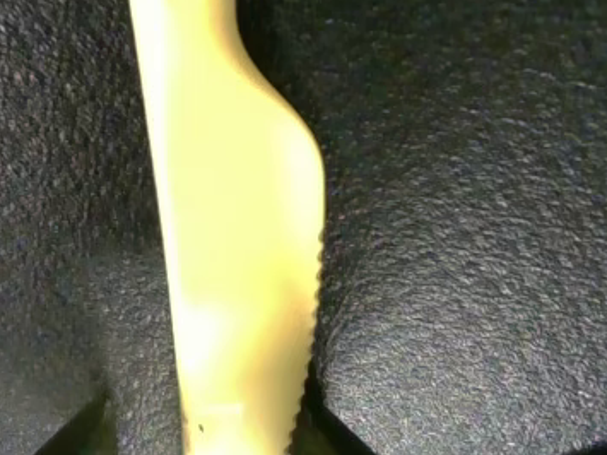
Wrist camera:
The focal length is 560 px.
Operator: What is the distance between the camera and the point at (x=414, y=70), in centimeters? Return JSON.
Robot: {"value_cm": 7.6}
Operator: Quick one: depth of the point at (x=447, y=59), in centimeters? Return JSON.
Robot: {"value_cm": 7.6}
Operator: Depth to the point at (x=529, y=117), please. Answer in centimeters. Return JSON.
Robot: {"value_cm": 8.1}
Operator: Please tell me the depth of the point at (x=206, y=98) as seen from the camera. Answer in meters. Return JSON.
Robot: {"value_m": 0.068}
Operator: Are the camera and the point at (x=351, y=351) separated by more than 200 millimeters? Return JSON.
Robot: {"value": false}
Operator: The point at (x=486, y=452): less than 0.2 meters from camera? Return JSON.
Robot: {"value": true}
